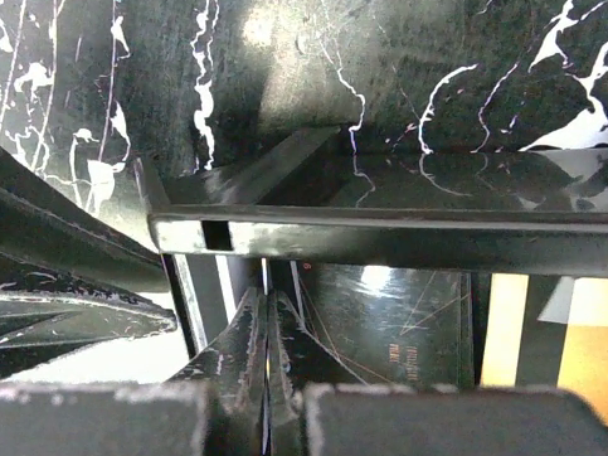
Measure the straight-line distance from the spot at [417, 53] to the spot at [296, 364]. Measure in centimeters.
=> 10.3 centimetres
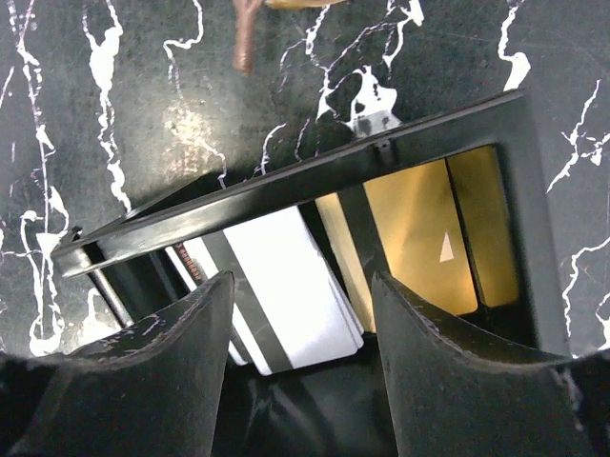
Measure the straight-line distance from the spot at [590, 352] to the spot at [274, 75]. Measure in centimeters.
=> 20.8 centimetres
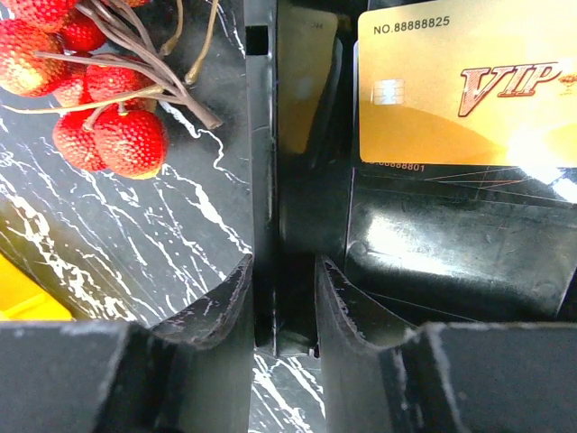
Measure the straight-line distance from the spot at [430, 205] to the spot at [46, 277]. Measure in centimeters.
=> 42.4 centimetres
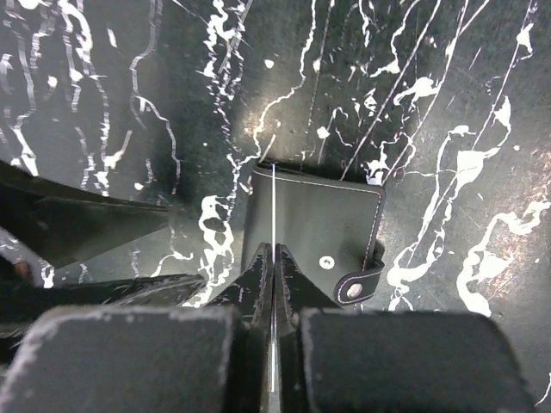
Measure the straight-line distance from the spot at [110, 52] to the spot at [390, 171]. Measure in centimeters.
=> 18.6 centimetres
